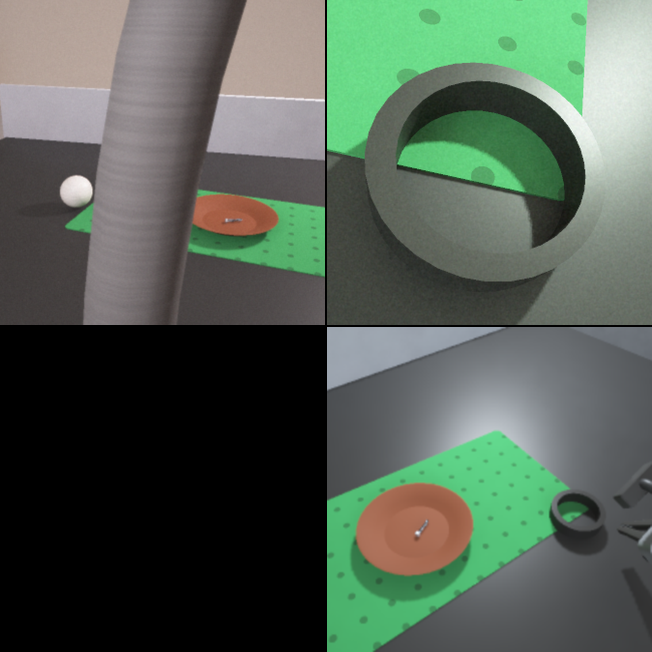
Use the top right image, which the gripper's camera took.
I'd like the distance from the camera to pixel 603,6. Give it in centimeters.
25.4 centimeters
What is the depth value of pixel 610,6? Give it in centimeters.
25.7 centimeters
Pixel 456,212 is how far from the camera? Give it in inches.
6.6 inches
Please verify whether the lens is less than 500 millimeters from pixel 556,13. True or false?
True
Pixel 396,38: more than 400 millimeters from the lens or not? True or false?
False
